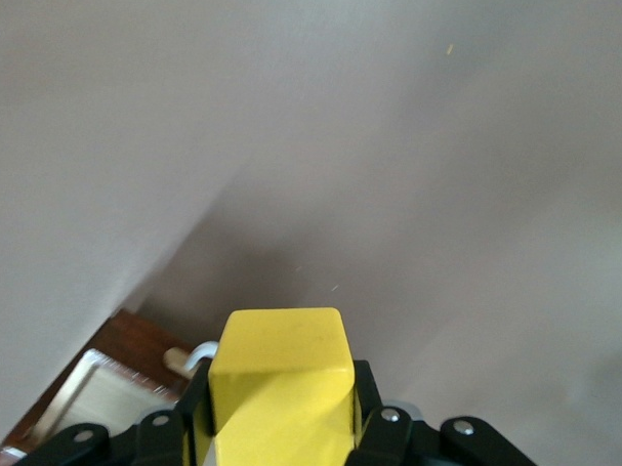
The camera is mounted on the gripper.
| the drawer at (93,392)-the block at (281,392) closer to camera | block |
| the block at (281,392) distance from the drawer at (93,392) (millimeters) | 360 |
| the spot at (14,157) observed depth (millimeters) | 448 |
